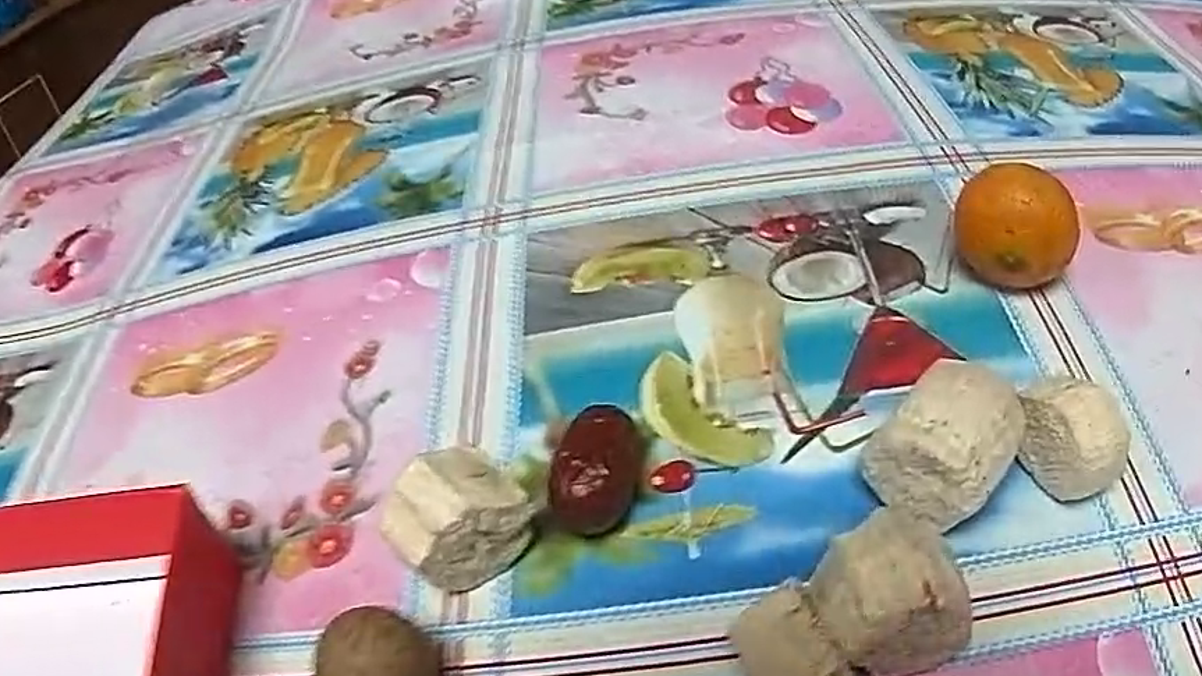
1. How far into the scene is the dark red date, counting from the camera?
Its depth is about 17 cm.
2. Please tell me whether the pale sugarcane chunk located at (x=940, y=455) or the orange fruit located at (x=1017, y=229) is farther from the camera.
The orange fruit, it's more distant.
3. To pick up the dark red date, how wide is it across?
I'd put it at 2 cm.
